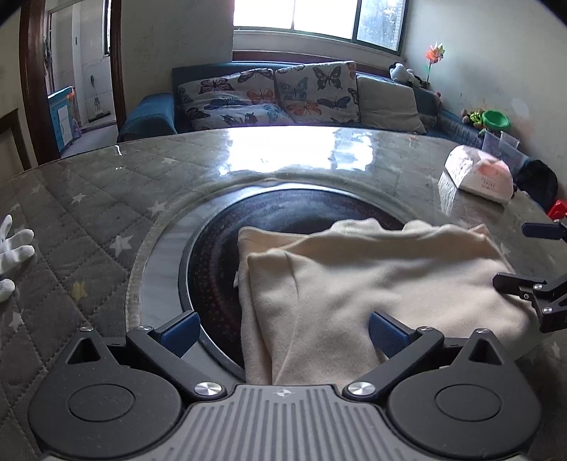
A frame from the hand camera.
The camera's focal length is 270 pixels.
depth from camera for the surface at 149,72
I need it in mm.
1294 millimetres.

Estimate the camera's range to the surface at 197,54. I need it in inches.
52.7 inches.

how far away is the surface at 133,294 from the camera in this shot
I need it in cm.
17.4 centimetres.

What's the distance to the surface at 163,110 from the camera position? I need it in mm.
1004 millimetres.

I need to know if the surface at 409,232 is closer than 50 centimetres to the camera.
Yes.

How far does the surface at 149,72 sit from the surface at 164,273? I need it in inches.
71.9 inches.

